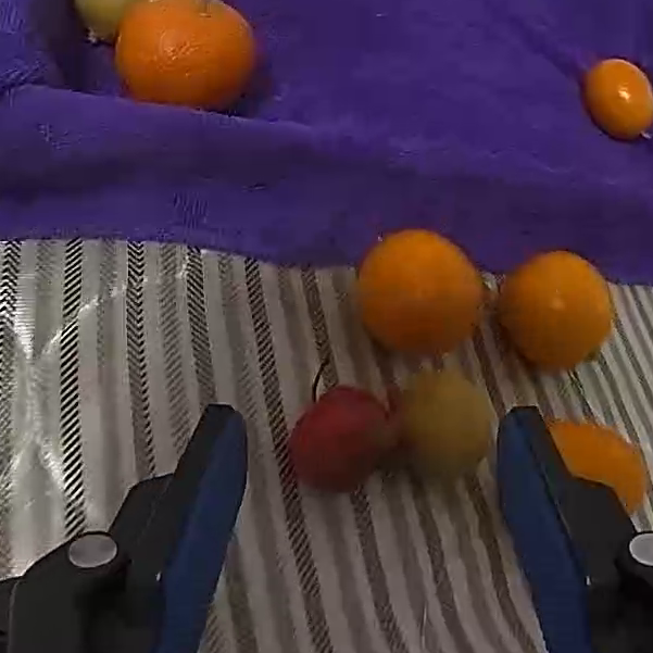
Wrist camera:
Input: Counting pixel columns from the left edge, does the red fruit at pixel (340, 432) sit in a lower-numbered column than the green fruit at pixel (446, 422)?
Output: yes
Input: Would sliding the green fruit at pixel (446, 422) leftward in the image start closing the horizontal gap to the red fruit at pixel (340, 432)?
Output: yes
